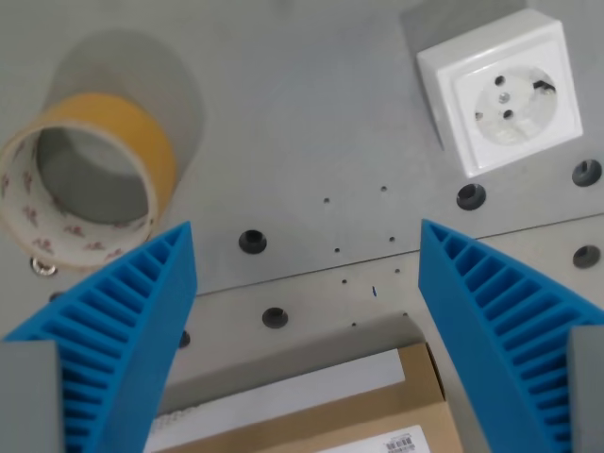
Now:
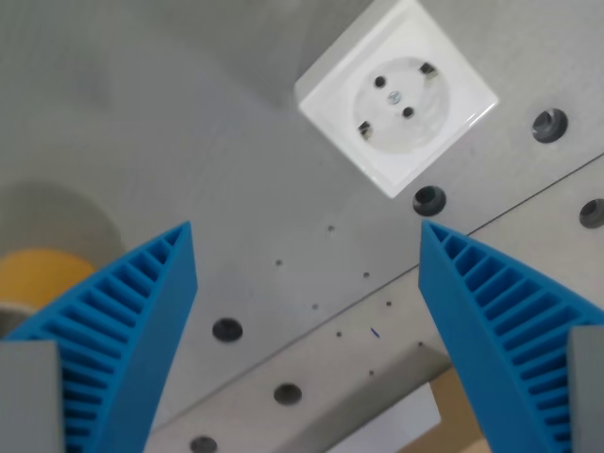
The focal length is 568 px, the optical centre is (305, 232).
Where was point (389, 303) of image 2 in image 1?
[397, 270]
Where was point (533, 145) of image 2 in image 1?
[569, 184]
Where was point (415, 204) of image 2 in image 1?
[457, 196]
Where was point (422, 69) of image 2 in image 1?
[535, 84]
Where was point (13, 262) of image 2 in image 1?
[103, 104]
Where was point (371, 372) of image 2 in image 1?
[354, 324]
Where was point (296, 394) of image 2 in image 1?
[282, 321]
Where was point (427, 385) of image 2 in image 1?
[396, 350]
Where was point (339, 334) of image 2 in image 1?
[344, 281]
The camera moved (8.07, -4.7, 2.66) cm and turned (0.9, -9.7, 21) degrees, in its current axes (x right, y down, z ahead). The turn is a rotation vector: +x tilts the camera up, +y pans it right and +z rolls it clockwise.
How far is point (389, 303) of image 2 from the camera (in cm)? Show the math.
Match in image 1: (397, 270)
Lens distortion: small
Corrected for the turn = (397, 270) rotated by (-0.9, 9.7, -21) degrees = (507, 226)
Shift in x = 507 - 389 = 118 px
Pixels from centre = 507 - 305 = 202 px
Depth = (focal length * move right - pixels from centre * move ahead) / shift = (568 * 8.07 - 202 * 2.66) / 118 = (4583.76 - 537.32) / 118 = 4046.44 / 118 = 34.3 cm
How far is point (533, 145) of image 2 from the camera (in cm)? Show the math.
Match in image 1: (569, 184)
Lens distortion: small
Corrected for the turn = (569, 184) rotated by (-0.9, 9.7, -21) degrees = (656, 70)
Shift in x = 656 - 533 = 123 px
Pixels from centre = 656 - 305 = 351 px
Depth = (focal length * move right - pixels from centre * move ahead) / shift = (568 * 8.07 - 351 * 2.66) / 123 = (4583.76 - 933.66) / 123 = 3650.1 / 123 = 29.7 cm
